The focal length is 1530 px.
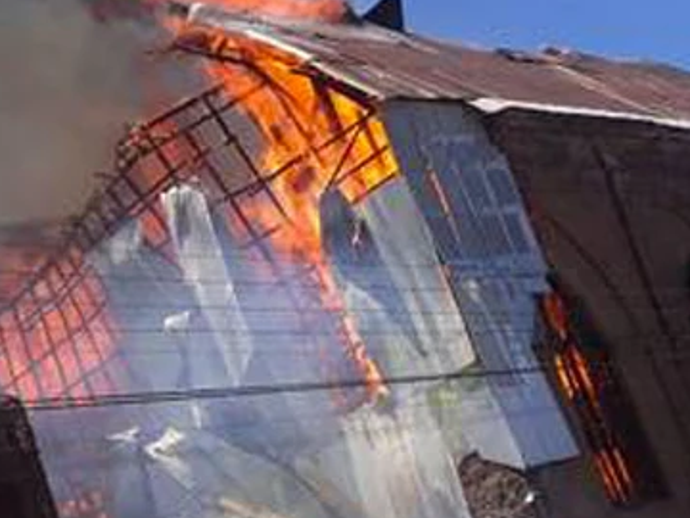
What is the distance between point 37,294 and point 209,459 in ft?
23.6

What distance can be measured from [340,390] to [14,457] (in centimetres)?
665

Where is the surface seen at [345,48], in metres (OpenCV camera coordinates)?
(0.02, -3.68, 26.71)

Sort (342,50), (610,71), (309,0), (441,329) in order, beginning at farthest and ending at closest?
1. (610,71)
2. (309,0)
3. (342,50)
4. (441,329)

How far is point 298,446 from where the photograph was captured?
926 inches

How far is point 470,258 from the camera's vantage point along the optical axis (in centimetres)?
2236

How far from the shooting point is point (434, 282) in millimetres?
21936

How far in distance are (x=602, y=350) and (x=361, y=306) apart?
414 cm

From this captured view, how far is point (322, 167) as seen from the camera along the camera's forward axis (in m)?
23.5

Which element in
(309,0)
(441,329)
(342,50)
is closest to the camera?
(441,329)

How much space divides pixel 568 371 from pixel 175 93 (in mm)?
11155

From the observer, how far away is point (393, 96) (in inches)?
891

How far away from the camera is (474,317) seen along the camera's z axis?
2187 cm

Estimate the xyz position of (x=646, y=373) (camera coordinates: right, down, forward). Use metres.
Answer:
(4.86, 1.84, 24.63)

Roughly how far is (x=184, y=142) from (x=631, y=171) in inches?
320

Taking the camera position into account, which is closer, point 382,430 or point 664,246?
point 382,430

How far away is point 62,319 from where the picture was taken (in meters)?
29.3

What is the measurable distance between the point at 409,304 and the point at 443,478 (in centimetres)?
255

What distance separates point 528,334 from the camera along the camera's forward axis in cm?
2250

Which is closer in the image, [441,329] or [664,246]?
[441,329]

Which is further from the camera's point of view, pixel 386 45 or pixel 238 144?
pixel 386 45

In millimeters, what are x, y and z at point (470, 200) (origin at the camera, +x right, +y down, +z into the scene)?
(1901, -887, 23113)

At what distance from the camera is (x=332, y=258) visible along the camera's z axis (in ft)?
75.9
